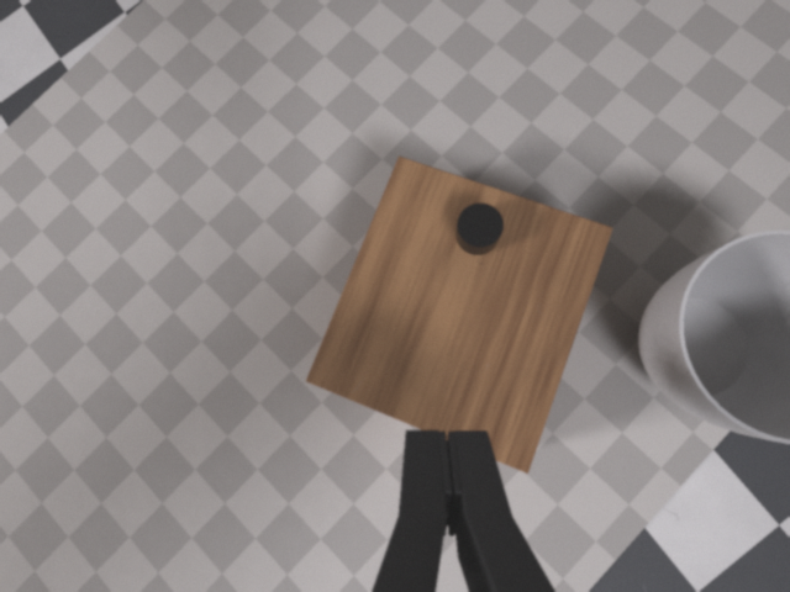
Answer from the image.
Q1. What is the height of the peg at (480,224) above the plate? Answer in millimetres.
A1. 13 millimeters.

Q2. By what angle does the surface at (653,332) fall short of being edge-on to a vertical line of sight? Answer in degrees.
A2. 5°.

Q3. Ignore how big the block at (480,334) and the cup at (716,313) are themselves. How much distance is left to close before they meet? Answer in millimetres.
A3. 27 millimeters.

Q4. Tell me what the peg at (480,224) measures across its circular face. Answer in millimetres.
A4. 18 millimeters.

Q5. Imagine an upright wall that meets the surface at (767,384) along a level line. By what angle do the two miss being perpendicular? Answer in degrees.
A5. 70°.

